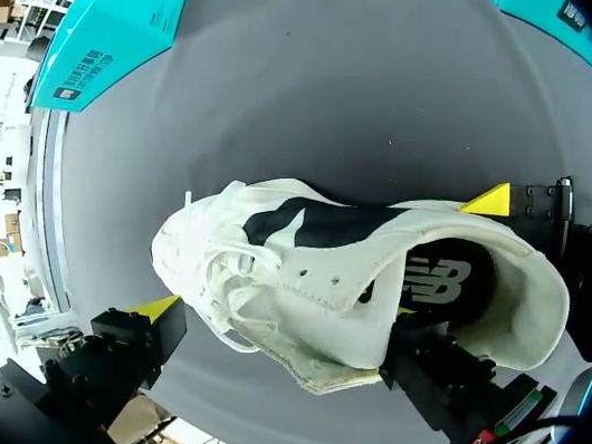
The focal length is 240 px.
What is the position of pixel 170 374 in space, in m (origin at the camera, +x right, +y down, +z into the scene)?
(-0.196, 0.256, 0.287)

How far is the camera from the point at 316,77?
6.63 inches

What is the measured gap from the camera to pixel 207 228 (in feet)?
0.482

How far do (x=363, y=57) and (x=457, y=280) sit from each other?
0.179 metres

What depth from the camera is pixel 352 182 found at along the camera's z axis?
0.172 m

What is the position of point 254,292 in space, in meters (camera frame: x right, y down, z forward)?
(-0.020, 0.036, 0.113)

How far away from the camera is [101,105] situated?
0.926ft

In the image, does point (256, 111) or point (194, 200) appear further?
point (194, 200)

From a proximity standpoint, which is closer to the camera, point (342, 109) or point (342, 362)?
point (342, 362)

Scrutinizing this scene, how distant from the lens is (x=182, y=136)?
21.8 cm

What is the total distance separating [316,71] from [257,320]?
186 millimetres

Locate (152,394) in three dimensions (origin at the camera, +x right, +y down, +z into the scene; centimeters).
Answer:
(-29.3, 38.2, 33.6)

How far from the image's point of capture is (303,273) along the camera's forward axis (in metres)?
0.099

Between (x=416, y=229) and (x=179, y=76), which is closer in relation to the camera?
(x=416, y=229)

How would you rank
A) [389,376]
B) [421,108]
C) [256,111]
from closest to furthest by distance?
[389,376] < [421,108] < [256,111]

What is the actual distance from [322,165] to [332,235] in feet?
0.289

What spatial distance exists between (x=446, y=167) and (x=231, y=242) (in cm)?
15.8

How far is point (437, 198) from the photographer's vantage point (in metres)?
0.153

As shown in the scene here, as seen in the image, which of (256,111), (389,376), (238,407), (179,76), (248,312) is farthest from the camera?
(238,407)

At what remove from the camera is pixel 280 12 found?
166mm

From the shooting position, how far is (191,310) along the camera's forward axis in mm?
241

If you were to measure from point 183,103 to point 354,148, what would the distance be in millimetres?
188

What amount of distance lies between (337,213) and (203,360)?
264mm
